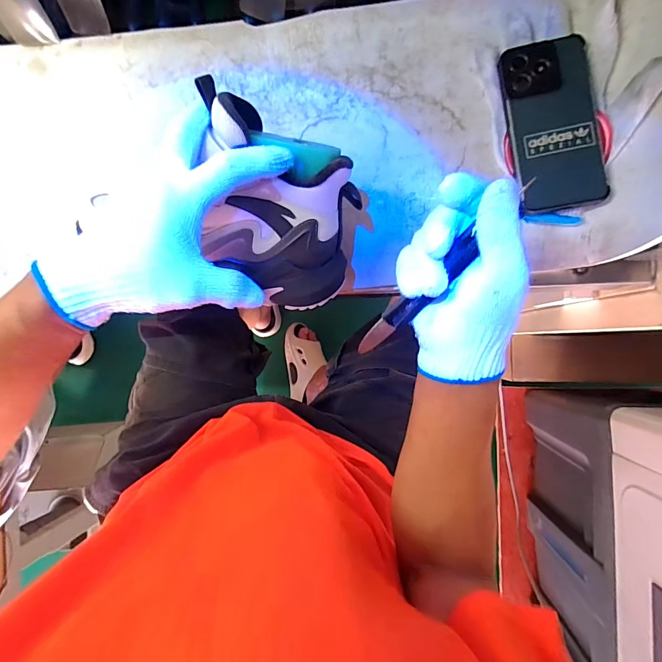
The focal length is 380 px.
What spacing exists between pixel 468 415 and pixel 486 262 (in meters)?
0.133

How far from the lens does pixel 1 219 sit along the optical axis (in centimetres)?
44.4

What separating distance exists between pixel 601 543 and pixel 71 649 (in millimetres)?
770

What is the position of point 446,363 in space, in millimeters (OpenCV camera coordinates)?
(95, 27, 315)

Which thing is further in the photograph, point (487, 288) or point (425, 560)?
point (425, 560)

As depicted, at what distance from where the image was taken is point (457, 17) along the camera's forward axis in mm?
399

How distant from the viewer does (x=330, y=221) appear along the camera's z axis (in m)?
0.327

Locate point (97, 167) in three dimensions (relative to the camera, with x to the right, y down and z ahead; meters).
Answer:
(-0.267, -0.187, 0.438)

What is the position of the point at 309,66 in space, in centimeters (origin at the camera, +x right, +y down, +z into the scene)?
(-2.3, -28.2, 40.9)

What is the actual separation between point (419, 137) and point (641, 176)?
0.671 ft

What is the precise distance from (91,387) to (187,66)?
113.4 centimetres

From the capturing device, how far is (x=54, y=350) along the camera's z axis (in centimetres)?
26.7

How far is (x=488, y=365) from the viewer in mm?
304

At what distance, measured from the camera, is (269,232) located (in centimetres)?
31.8

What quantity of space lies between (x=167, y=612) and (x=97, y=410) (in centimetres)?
124.3

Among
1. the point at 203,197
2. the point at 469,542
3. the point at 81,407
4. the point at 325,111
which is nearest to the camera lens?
the point at 203,197

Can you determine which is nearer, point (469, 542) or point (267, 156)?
point (267, 156)

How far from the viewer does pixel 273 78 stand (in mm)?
412

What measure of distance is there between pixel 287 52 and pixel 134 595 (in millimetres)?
498

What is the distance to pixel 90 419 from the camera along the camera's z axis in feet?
4.100

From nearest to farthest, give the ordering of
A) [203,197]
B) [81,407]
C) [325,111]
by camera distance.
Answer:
[203,197] → [325,111] → [81,407]

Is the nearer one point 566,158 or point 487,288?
point 487,288

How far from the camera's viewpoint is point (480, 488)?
351mm
